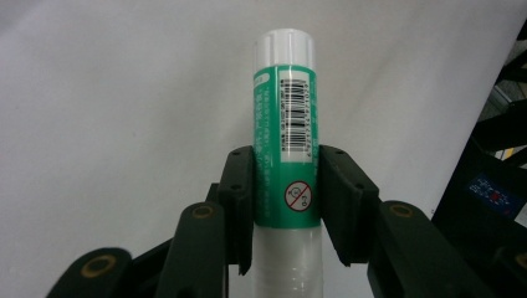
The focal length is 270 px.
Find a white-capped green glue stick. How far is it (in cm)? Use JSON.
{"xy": [287, 241], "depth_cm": 7.8}
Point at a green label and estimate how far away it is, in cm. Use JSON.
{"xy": [286, 132], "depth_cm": 8.2}
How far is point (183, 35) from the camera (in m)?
0.149
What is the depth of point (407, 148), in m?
0.189
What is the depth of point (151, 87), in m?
0.141
